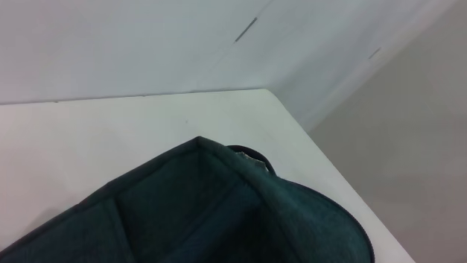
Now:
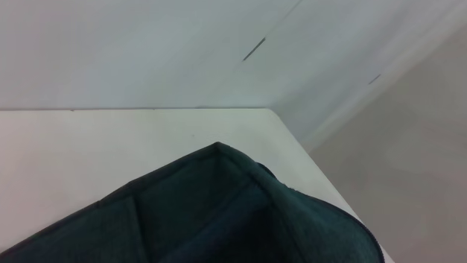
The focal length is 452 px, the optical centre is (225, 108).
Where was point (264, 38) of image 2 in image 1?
[256, 18]
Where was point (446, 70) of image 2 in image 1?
[447, 41]
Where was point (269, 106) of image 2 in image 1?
[267, 87]
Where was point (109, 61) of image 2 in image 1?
[92, 50]
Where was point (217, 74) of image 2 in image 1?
[209, 58]
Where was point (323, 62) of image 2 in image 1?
[320, 39]
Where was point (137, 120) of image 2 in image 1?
[127, 108]
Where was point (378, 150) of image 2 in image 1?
[379, 126]
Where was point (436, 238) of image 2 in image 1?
[440, 211]
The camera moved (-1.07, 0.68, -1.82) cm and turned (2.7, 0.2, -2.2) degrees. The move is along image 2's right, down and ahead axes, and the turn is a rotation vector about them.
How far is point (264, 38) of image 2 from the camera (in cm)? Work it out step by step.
In image 1: (256, 18)
Lens distortion: small
With the camera's turn undone = (256, 18) rotated by (-2.7, -0.2, 2.2) degrees = (257, 41)
Parallax in x = 257 - 264 = -7 px, too small to triangulate
Depth by eye ≈ 60.1 cm
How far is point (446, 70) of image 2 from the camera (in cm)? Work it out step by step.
In image 1: (447, 41)
Lens distortion: small
With the camera's turn undone = (447, 41) rotated by (-2.7, -0.2, 2.2) degrees = (446, 71)
Parallax in y = 71 - 70 = 1 px, too small to triangulate
Depth by eye ≈ 137.4 cm
